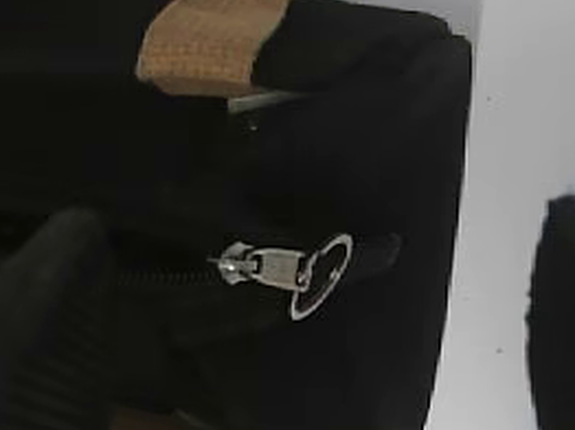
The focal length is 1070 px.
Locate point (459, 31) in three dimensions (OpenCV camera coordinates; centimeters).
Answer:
(6.3, -6.7, 38.9)

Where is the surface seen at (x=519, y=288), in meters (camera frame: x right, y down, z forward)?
(0.084, 0.026, 0.393)

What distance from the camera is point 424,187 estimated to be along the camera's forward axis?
0.348 meters

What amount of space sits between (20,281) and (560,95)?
0.314 meters

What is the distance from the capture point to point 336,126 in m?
0.280

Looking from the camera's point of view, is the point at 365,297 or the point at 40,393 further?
the point at 365,297

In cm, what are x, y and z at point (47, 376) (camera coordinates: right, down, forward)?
(-2.1, 1.4, 9.8)

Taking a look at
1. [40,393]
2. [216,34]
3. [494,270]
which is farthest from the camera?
[494,270]

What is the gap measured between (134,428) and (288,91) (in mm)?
82

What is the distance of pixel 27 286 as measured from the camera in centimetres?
10.0

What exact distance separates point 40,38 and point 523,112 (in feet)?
0.628

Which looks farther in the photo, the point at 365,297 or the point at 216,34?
the point at 365,297

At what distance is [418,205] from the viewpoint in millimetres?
344

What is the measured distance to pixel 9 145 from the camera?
0.257 meters

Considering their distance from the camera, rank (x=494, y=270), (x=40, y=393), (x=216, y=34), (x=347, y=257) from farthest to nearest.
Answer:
(x=494, y=270) > (x=347, y=257) > (x=216, y=34) > (x=40, y=393)

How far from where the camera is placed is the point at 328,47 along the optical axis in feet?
0.833

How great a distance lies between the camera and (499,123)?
389 mm

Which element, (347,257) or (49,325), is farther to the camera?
(347,257)

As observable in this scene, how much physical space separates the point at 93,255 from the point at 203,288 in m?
0.138

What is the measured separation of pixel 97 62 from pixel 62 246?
0.151 metres

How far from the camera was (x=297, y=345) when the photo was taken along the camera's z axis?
0.282m

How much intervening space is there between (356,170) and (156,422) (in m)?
0.087

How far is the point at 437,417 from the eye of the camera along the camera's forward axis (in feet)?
1.315
